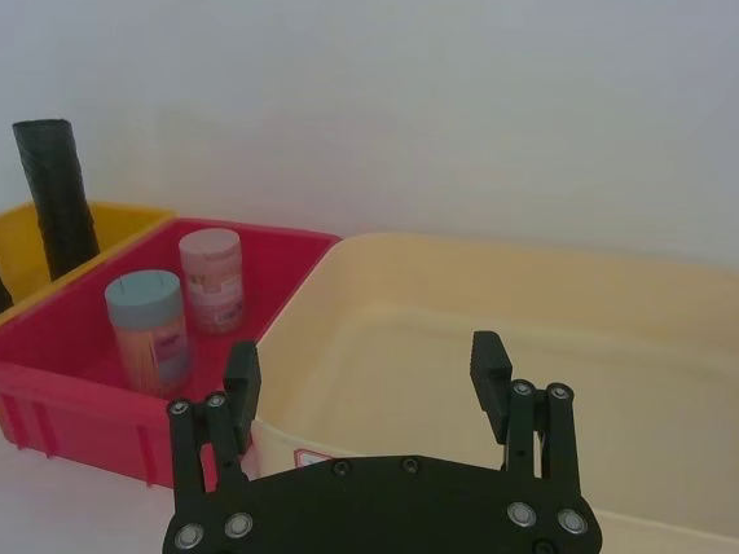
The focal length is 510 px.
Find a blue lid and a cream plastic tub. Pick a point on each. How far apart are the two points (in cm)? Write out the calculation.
Blue lid: pixel (143, 298), depth ≈ 33.7 cm
Cream plastic tub: pixel (654, 339), depth ≈ 39.6 cm
Difference across the image ≈ 37.8 cm
Depth difference = 39.6 - 33.7 = 5.9 cm
Total distance = √(difference across the image² + depth difference²) = √(37.8² + 5.9²) = 38.3 cm
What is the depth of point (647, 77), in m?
0.37
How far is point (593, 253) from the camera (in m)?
0.40
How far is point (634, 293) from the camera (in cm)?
39.5
